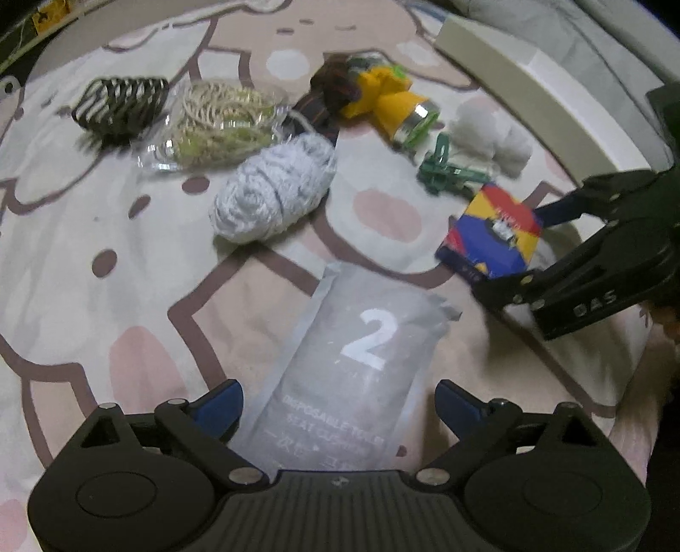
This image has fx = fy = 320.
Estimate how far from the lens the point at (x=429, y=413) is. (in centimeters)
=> 15.4
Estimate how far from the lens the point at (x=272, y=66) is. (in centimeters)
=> 23.9
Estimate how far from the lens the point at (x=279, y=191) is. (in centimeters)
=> 14.7
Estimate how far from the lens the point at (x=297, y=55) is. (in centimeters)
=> 25.1
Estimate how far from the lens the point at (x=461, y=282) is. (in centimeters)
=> 18.8
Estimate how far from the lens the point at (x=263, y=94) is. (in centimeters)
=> 19.1
